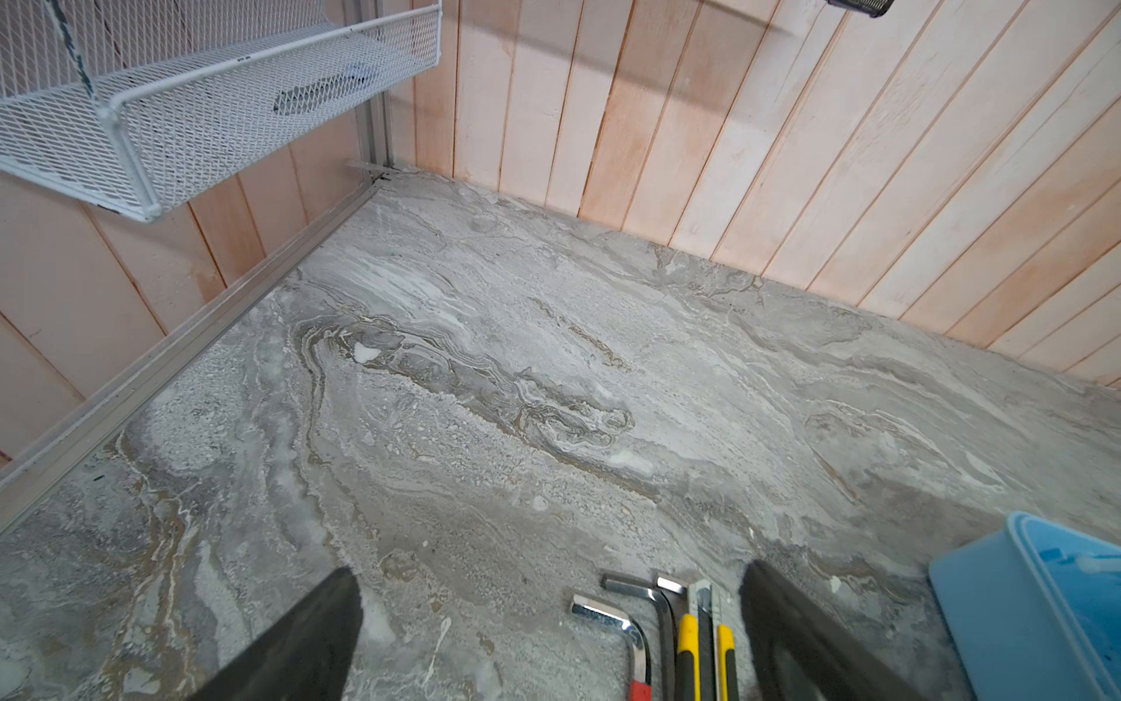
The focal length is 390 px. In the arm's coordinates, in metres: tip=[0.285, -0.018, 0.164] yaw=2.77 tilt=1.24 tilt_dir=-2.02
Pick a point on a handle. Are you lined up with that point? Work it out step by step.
Handle: at (690, 636)
Where the gripper would land if lowered straight down: (488, 685)
Gap right in the image ≈ 0.110 m
Gap up in the image ≈ 0.019 m
Image right, in the arm's axes = (cos(yaw), sin(yaw)) = (cos(2.77), sin(2.77)) = (-0.932, 0.363)
Image up, in the arm's axes = (-sin(yaw), cos(yaw)) = (-0.363, -0.932)
Move = gap right · image right + gap up · image up = 0.110 · (-0.932, 0.363) + 0.019 · (-0.363, -0.932) = (-0.109, 0.022) m
Target = tip + move = (0.285, -0.018) + (-0.109, 0.022) = (0.176, 0.004) m
Distance to move = √((-0.109)² + 0.022²) = 0.111 m
Lined up (within 0.02 m)? 0.111 ≥ 0.02, so no
